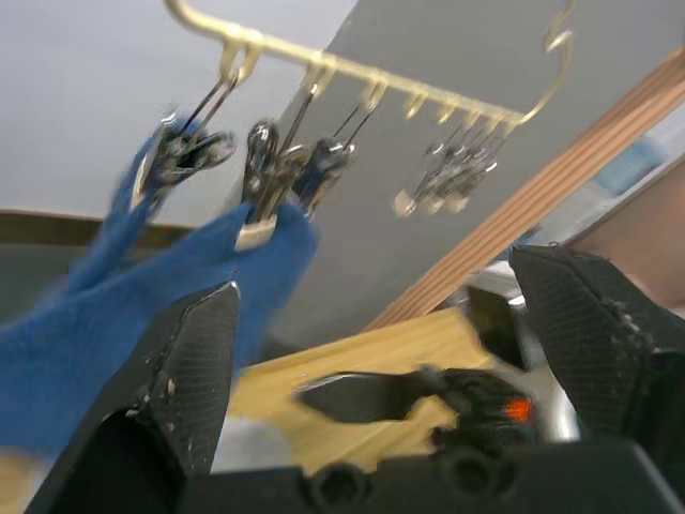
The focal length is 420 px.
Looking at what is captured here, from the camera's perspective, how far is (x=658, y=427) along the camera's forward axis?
0.205 ft

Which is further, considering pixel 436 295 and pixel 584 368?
pixel 436 295

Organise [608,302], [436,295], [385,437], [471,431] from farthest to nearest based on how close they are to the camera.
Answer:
[436,295]
[385,437]
[471,431]
[608,302]

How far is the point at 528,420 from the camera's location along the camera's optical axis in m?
0.19

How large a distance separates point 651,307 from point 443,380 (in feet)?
0.53

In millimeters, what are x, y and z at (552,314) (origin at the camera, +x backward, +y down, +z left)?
(-89, 12, -44)

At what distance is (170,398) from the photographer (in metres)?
0.07

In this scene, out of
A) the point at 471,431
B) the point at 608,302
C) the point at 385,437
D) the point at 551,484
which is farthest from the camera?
the point at 385,437

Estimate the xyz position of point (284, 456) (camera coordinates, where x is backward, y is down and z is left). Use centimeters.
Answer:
(-31.1, 14.8, 4.5)

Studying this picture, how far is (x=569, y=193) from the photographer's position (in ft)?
1.76

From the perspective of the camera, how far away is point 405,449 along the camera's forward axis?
0.39 metres

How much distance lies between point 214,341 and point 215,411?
1.4cm

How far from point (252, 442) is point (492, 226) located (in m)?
0.42

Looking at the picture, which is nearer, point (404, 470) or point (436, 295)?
point (404, 470)

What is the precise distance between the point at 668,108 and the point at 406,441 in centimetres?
46.5

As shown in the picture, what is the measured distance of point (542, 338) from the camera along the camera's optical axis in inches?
3.75

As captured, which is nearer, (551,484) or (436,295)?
(551,484)

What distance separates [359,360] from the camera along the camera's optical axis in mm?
431

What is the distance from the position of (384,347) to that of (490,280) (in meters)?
0.28

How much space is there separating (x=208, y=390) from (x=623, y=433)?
7.3cm

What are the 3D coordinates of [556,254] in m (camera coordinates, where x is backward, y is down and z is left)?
(-0.091, 0.000, -0.045)

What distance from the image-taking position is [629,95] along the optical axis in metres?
0.49

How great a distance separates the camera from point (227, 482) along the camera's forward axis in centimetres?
5.5
